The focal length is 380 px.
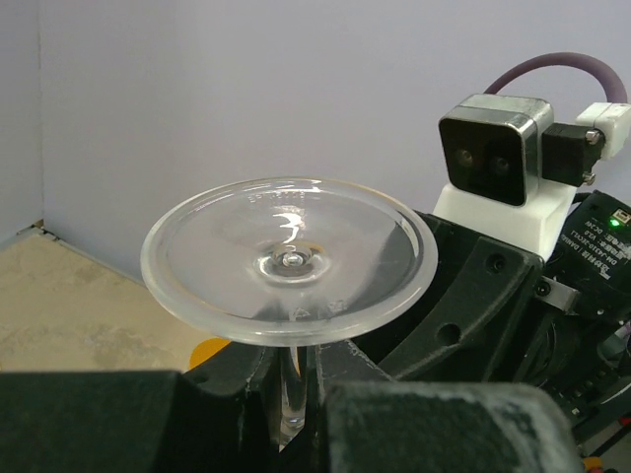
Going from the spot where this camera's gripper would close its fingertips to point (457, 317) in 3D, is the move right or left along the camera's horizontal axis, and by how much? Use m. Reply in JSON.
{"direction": "right", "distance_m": 0.057}

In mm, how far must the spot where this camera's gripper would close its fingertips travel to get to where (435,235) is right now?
66

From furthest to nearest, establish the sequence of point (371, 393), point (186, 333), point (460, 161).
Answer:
point (186, 333), point (460, 161), point (371, 393)

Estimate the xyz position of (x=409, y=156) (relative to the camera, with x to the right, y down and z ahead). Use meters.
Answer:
(0.134, -0.125, 0.574)

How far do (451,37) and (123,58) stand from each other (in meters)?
0.50

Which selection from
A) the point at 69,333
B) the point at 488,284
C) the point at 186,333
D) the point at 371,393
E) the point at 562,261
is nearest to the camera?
the point at 371,393

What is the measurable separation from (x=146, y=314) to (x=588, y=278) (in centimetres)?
69.7

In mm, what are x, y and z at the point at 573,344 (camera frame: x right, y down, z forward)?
(150, 62, 225)

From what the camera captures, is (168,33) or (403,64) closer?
(403,64)

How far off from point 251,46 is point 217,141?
0.16 m

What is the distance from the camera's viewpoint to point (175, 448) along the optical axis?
3.2 cm

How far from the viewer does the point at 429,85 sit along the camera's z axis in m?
0.53

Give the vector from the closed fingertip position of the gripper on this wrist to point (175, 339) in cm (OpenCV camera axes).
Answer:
(-25.3, 15.5, 54.1)

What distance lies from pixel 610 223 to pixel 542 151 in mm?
84

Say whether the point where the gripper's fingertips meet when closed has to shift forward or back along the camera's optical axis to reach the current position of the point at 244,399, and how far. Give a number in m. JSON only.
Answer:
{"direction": "back", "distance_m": 0.103}

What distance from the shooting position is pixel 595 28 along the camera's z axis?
0.46 m

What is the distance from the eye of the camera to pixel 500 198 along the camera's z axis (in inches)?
6.43

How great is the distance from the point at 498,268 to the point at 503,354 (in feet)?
0.11

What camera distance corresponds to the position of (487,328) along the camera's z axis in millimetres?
142

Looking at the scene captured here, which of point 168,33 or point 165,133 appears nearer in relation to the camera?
point 168,33

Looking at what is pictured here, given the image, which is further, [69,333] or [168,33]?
[69,333]

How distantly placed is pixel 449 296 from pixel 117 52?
2.224 feet

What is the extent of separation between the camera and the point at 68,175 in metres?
0.75

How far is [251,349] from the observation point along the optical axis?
91mm

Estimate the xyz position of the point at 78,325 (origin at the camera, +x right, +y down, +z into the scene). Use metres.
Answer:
(-0.409, 0.145, 0.641)

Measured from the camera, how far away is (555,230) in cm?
15.8

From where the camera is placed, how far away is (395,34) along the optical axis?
1.670 feet
